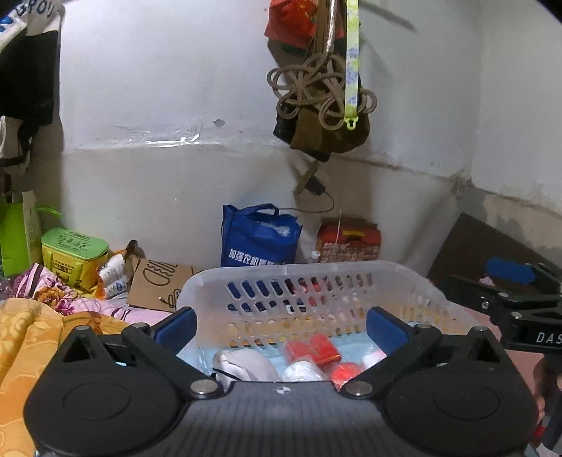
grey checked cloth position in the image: not in view
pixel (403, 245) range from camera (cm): 112.3
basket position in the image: (369, 272)
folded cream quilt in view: NO
